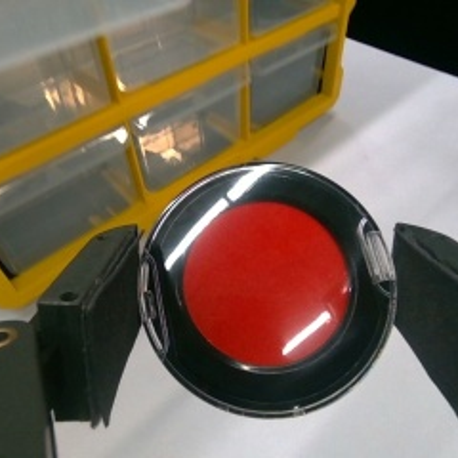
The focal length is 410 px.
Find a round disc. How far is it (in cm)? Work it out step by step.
Position in the image: (268, 287)
Edge pixels: (227, 168), (301, 413)
Size in the image = √((301 - 227)² + (413 - 168)²) = 256 px
Actual size ≈ 5.0 cm
Distance from the camera = focal length · actual size / size in the image = 410 · 5.0 / 256 = 8.0 cm
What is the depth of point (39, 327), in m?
0.068
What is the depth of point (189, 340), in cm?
8.0
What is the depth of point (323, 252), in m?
0.084
